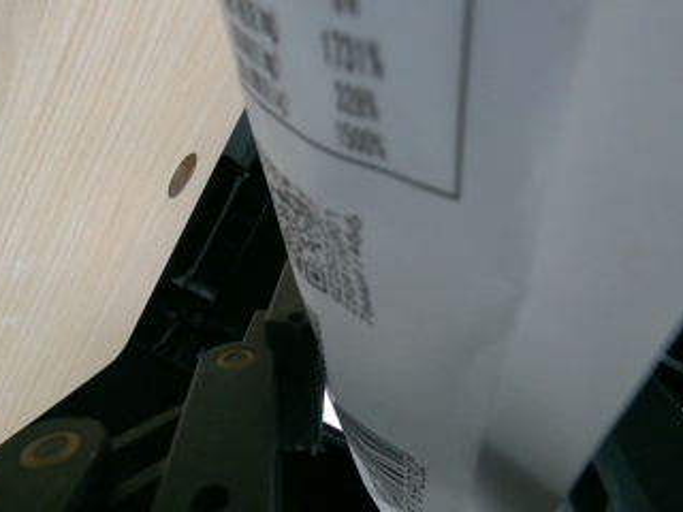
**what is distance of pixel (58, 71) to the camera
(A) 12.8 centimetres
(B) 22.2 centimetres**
B

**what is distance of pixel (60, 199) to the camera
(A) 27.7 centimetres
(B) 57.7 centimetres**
A

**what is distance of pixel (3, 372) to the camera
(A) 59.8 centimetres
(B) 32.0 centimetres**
B

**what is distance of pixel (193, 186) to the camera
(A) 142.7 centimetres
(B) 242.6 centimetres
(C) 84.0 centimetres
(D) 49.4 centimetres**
D

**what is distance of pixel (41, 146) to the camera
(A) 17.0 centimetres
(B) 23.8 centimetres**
B

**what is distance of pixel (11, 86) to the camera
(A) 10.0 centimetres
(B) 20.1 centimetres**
B

